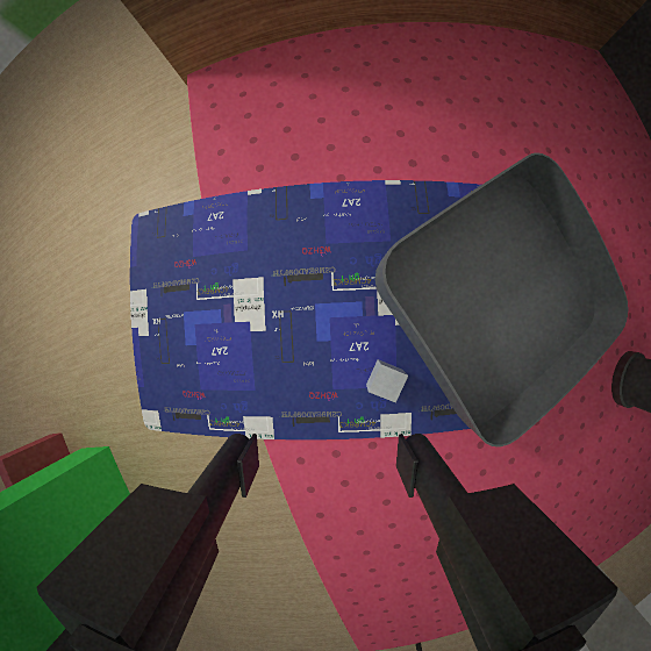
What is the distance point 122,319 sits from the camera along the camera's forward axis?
1164 mm

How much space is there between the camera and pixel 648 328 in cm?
30.2

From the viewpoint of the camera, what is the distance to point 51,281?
46.94 inches

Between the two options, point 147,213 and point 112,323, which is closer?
point 147,213

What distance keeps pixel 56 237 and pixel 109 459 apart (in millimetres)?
1256

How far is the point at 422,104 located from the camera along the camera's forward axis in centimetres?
31.3

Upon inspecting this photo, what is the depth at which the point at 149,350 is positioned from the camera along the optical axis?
352mm

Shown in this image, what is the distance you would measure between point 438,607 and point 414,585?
107 mm

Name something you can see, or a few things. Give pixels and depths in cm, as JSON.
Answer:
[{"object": "bin", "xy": [507, 297], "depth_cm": 31.6}, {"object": "cube", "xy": [386, 380], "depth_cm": 30.3}]

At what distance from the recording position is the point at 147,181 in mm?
1123

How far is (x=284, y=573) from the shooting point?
46.81 inches

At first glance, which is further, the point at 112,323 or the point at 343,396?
the point at 112,323

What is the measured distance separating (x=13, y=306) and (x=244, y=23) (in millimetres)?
2199

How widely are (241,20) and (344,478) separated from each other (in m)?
0.641

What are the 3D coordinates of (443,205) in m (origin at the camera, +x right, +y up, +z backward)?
(0.139, 0.142, -0.319)

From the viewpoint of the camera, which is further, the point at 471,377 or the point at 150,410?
the point at 150,410

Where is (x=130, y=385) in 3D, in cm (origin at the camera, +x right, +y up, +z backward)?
(-89.9, -27.6, -117.9)

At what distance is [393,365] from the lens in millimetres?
333
